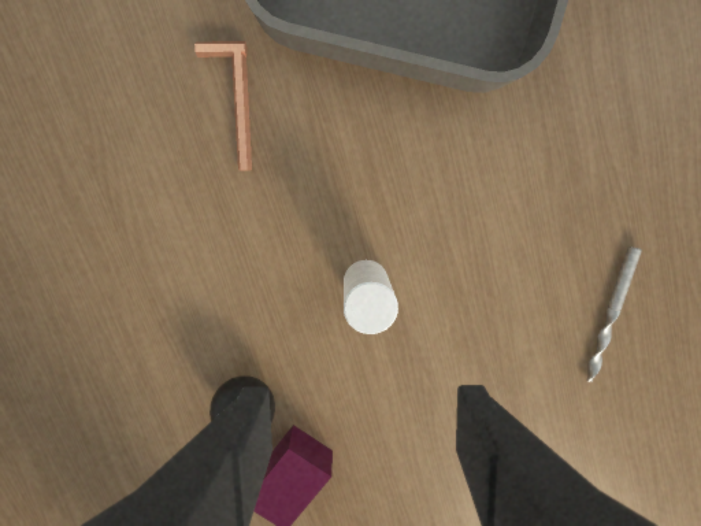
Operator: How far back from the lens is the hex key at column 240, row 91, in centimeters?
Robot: 26.1 cm
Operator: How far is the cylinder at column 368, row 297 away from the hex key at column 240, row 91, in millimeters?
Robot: 138 mm
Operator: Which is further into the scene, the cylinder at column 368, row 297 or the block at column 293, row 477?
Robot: the block
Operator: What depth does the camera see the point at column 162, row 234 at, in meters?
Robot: 0.285 m
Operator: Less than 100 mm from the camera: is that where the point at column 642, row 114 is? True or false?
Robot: false
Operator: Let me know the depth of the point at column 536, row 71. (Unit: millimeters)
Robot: 268 mm
